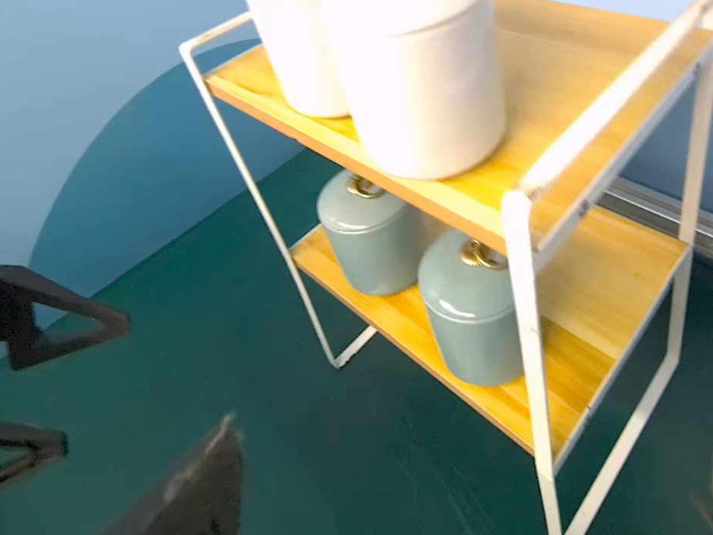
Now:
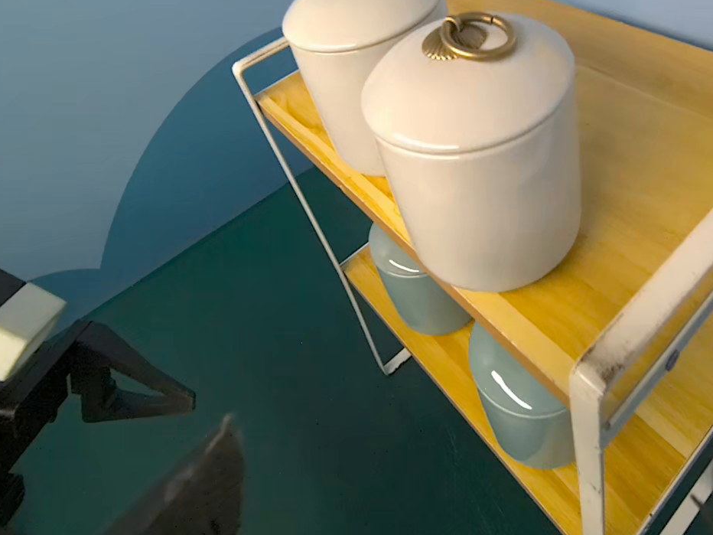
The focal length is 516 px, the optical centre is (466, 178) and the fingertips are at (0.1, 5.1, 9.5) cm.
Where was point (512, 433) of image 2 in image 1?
[463, 349]
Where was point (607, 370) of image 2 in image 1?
[530, 191]
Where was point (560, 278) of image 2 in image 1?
[491, 167]
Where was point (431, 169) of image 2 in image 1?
[383, 51]
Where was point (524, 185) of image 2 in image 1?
[457, 70]
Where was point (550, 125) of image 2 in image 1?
[475, 17]
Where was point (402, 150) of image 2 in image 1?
[357, 40]
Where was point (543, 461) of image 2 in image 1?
[493, 379]
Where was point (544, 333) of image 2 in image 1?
[482, 202]
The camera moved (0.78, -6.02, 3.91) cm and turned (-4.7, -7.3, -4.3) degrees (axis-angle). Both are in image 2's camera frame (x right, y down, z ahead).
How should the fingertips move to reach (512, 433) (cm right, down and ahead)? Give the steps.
Same point in image 1: (463, 349)
Lens distortion: small
Corrected for the turn = (463, 349) rotated by (4.7, 7.3, 4.3) degrees = (517, 306)
Shift in y = 306 - 433 = -127 px
Pixels from centre = 306 - 178 = 128 px
Depth = (focal length * move down - pixels from centre * move ahead) / shift = (516 * (-6.02) - 128 * 3.91) / (-127) = (-3106.32 - 500.48) / (-127) = -3606.8 / (-127) = 28.4 cm
Right of the camera ~ 2.5 cm
Down from the camera ~ 13.1 cm
From the fingertips = (right, down, depth) - fingertips = (2.5, 13.1, 28.4) - (0.1, 5.1, 9.5) = (2.4, 8.0, 18.9) cm
Would closing now pinch that exact spot? no
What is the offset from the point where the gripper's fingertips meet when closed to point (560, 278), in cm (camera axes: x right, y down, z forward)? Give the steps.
Same point in image 1: (491, 167)
Lens distortion: small
Corrected for the turn = (491, 167) rotated by (4.7, 7.3, 4.3) degrees = (560, 128)
Shift in y = 128 - 278 = -150 px
Pixels from centre = 128 - 178 = -50 px
Depth = (focal length * move down - pixels from centre * move ahead) / shift = (516 * (-6.02) - (-50) * 3.91) / (-150) = (-3106.32 - (-195.5)) / (-150) = -2910.82 / (-150) = 19.4 cm
Right of the camera ~ 3.5 cm
Down from the camera ~ 3.5 cm
From the fingertips = (right, down, depth) - fingertips = (3.5, 3.5, 19.4) - (0.1, 5.1, 9.5) = (3.4, -1.6, 9.9) cm
Would closing now pinch that exact spot? no
